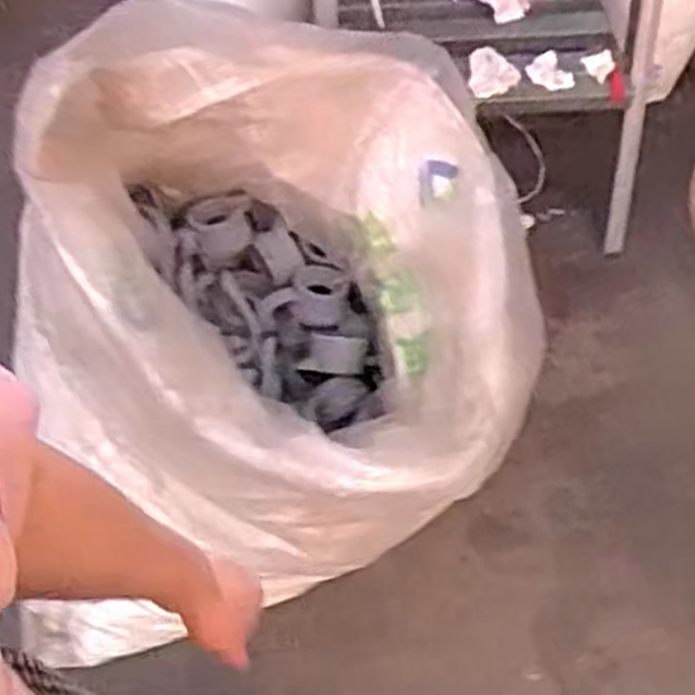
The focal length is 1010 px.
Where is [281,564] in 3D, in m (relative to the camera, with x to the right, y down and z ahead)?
(-0.084, 0.276, 1.284)

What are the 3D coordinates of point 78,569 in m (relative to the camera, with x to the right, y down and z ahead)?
(-0.146, 0.121, 0.556)

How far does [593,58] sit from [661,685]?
3.306 ft

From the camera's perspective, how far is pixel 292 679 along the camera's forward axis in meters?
1.409

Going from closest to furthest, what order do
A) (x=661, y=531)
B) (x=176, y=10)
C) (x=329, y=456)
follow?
(x=329, y=456) → (x=176, y=10) → (x=661, y=531)

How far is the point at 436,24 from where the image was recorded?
177.4 centimetres

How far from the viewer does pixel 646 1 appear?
1.664 metres

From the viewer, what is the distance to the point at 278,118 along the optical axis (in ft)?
4.655

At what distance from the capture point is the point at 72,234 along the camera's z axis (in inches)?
46.07

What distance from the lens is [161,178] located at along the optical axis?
5.096ft

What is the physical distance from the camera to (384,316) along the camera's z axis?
1.466 m

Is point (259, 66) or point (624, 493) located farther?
point (624, 493)

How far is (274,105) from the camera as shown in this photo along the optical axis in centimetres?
141.7

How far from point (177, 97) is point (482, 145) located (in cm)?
42.0

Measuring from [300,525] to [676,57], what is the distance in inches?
56.01

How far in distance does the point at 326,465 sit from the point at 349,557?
0.228 meters

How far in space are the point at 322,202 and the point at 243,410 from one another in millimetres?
549

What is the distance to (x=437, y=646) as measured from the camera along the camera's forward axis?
145.1 centimetres

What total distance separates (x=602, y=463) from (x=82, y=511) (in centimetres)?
120.5

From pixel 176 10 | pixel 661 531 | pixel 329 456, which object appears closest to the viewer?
pixel 329 456

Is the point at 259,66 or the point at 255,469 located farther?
the point at 259,66

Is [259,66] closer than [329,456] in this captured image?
No

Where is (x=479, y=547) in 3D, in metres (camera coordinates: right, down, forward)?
(0.205, 0.311, 1.545)
